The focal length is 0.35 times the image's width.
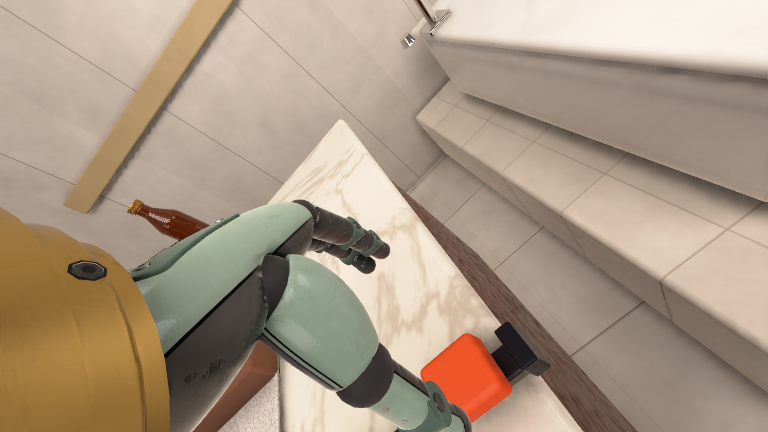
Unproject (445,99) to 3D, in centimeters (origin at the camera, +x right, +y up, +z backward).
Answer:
(36.0, 68.1, -169.0)

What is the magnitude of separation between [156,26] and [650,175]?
1.913m

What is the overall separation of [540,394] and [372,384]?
23.3 cm

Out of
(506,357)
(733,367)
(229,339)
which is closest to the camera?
(229,339)

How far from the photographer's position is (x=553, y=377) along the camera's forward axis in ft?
1.687

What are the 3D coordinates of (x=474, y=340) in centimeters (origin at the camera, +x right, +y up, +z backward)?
(7.5, -10.4, -24.1)

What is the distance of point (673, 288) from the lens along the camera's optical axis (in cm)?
66.7

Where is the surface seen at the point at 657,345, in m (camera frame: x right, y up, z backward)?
(0.854, -0.404, -0.902)

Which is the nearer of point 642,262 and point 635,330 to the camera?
point 642,262

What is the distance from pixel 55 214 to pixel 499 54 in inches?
87.42

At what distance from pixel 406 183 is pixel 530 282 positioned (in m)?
1.105

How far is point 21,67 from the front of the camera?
118.6 cm

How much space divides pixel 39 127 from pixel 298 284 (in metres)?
2.006

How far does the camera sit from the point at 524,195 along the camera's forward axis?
1103mm

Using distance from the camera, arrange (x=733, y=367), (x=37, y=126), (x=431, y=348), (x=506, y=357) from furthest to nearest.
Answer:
(x=37, y=126) > (x=733, y=367) > (x=431, y=348) > (x=506, y=357)

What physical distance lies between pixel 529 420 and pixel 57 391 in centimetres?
29.8

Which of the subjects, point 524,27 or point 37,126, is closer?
point 524,27

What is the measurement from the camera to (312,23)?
1417mm

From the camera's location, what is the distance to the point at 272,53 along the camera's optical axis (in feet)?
4.693

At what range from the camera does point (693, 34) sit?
47.8 centimetres

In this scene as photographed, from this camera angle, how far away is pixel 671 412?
0.820 meters

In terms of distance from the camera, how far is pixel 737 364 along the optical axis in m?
0.730
